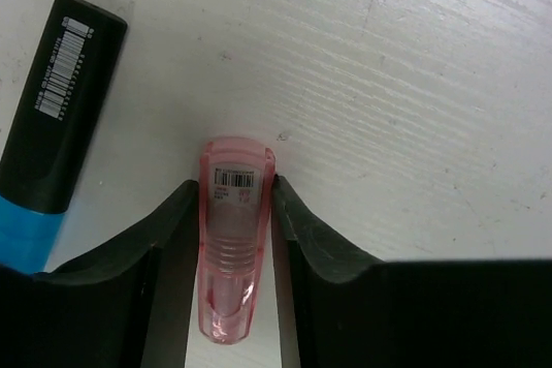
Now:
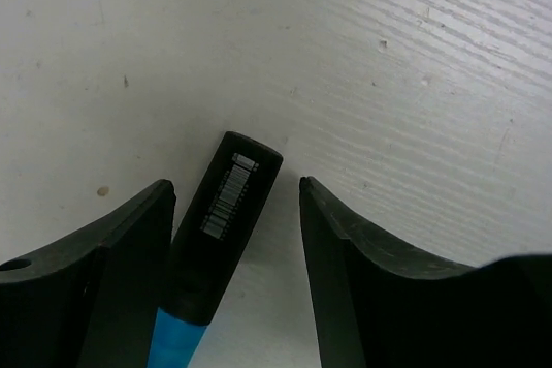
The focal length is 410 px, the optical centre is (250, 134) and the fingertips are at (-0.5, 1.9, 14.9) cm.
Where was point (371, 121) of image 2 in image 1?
out of view
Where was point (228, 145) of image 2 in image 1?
[59, 9]
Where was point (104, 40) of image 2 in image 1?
out of view
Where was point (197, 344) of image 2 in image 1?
[56, 233]
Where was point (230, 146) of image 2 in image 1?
[60, 10]
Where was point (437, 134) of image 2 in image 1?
out of view
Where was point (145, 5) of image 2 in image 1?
out of view
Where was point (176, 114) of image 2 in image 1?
out of view
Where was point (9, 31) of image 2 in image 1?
out of view
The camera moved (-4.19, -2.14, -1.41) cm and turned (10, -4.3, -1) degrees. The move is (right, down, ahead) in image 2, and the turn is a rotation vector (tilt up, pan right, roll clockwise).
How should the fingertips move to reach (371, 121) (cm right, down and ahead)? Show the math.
Match in image 1: out of view, so can't triangulate
Estimated depth: about 15.2 cm
Right of the camera = (x - centre x) * depth / focal length = (371 - 250) * 15.2 / 410 = 4.5 cm
Down from the camera = (y - centre y) * depth / focal length = (121 - 134) * 15.2 / 410 = -0.5 cm
Offset = (right, down, depth) - fingertips = (4.5, -0.5, 15.2) - (-0.5, 1.9, 14.9) = (5.0, -2.4, 0.3) cm
Would closing now pinch that exact spot? no
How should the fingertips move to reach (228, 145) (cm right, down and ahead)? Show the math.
Match in image 1: (59, 9)
Lens distortion: small
Without the rotation = (59, 9) rotated by (-10, 4.3, 1) degrees = (103, 84)
Parallax in x = 103 - 228 = -125 px
Pixels from centre = 103 - 250 = -147 px
Depth = (focal length * move right - pixels from centre * move ahead) / parallax = (410 * (-4.19) - (-147) * (-1.41)) / (-125) = (-1717.9 - 207.27) / (-125) = -1925.17 / (-125) = 15.4 cm
Right of the camera = (x - centre x) * depth / focal length = (228 - 250) * 15.4 / 410 = -0.8 cm
Down from the camera = (y - centre y) * depth / focal length = (145 - 134) * 15.4 / 410 = 0.4 cm
Offset = (right, down, depth) - fingertips = (-0.8, 0.4, 15.4) - (-0.5, 1.9, 14.9) = (-0.3, -1.5, 0.5) cm
Would closing now pinch that exact spot? maybe
